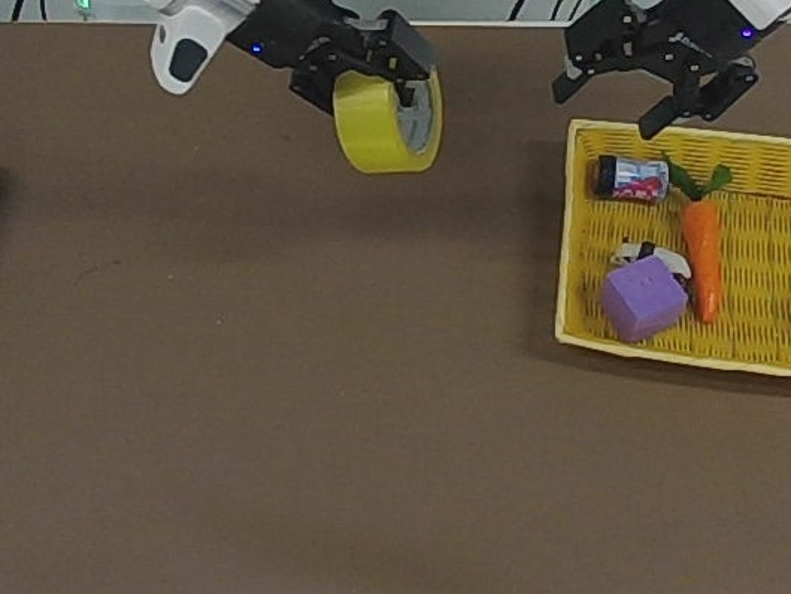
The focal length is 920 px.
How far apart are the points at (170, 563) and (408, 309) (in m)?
0.343
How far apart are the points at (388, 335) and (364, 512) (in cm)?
18.9
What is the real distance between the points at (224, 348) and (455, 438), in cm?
25.7
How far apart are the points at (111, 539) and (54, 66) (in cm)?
62.8
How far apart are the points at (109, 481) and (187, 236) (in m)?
0.284
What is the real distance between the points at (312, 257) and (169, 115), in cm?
28.0
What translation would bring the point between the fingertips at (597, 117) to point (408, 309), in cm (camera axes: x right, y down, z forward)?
-14.9, 18.8, 24.1
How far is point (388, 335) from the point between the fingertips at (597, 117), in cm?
35.3
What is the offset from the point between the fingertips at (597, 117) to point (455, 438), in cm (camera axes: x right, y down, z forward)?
-10.4, 30.4, 15.5
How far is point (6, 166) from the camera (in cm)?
109.9
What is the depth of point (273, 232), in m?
1.047
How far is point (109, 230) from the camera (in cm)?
104.7
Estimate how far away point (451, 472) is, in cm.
88.5
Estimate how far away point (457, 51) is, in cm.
122.3
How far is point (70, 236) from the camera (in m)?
1.043
